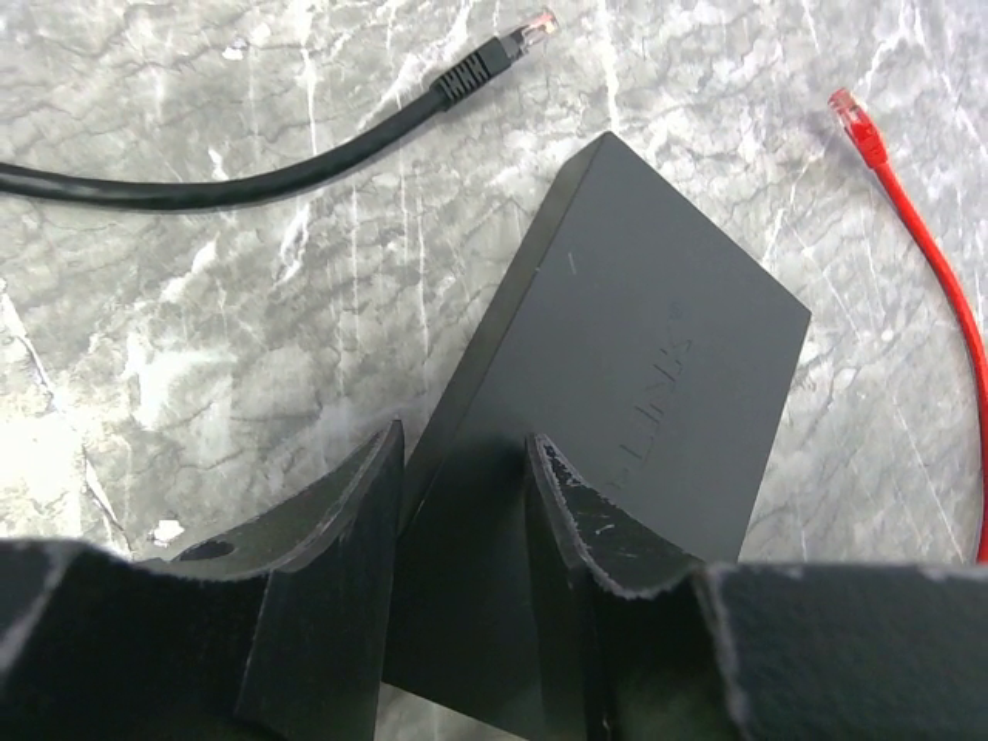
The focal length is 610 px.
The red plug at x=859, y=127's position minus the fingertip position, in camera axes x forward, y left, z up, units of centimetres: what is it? (10.9, -16.4, 12.4)
